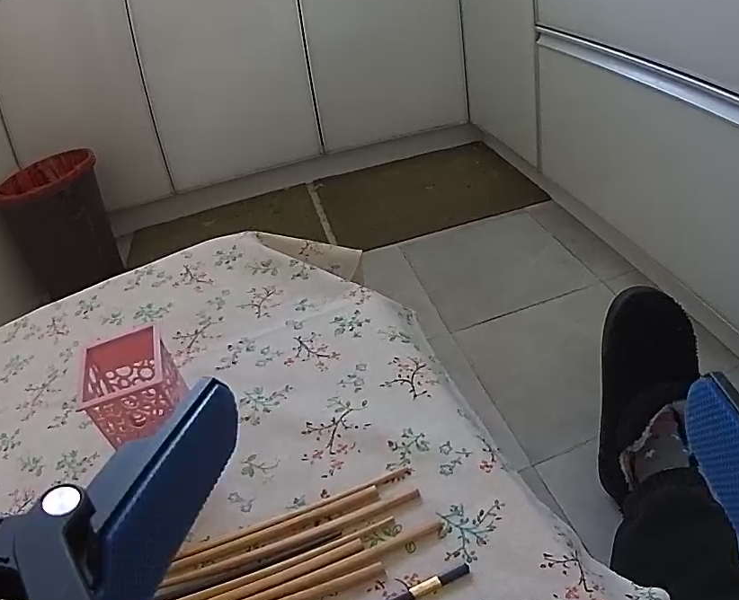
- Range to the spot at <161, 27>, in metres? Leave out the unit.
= 1.112
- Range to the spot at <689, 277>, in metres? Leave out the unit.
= 0.741
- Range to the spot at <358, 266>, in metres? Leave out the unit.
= 0.791
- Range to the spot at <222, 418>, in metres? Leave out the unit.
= 0.108
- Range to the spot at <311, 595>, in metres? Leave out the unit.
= 0.338
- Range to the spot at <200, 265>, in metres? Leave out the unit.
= 0.683
